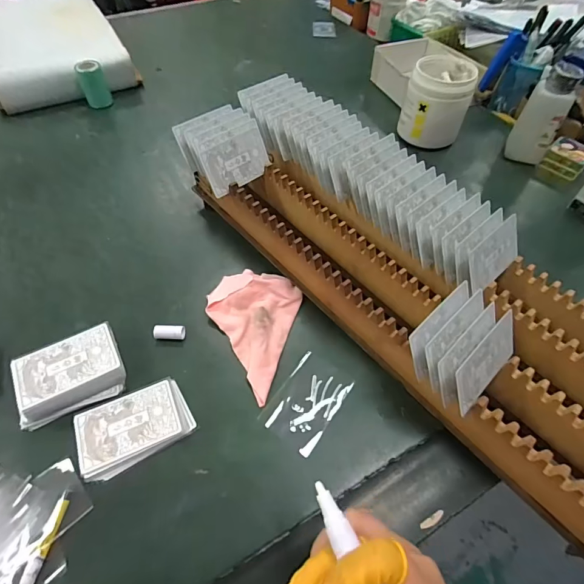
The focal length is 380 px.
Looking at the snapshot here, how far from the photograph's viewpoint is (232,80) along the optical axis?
728 mm

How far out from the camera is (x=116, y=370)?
0.35m

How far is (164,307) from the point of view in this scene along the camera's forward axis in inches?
16.31

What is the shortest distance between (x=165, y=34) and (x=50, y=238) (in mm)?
610

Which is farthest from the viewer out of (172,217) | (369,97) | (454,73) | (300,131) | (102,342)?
(369,97)

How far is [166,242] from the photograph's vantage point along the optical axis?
0.47 metres

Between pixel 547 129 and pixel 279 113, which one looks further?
pixel 547 129

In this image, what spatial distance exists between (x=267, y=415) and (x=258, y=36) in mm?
843

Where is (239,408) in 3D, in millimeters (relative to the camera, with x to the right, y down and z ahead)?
(-49, 110, 353)

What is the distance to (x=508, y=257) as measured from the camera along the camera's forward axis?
387mm

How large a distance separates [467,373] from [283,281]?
0.693 feet

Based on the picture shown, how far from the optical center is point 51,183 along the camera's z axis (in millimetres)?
535

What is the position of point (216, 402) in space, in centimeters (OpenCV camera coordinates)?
(-7.2, 10.5, 35.6)

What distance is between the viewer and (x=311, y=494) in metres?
0.32

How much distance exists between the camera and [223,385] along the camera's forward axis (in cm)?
36.7

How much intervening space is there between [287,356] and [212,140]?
0.836ft

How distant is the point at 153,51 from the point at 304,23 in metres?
0.35

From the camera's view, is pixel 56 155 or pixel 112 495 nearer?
pixel 112 495

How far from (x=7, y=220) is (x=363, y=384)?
0.49 meters

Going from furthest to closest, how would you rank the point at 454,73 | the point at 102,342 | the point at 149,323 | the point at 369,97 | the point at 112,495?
1. the point at 369,97
2. the point at 454,73
3. the point at 149,323
4. the point at 102,342
5. the point at 112,495

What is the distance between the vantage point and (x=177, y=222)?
48.9 cm

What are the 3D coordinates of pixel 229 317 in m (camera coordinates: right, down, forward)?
(-0.068, 0.027, 0.405)

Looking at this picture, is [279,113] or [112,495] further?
[279,113]
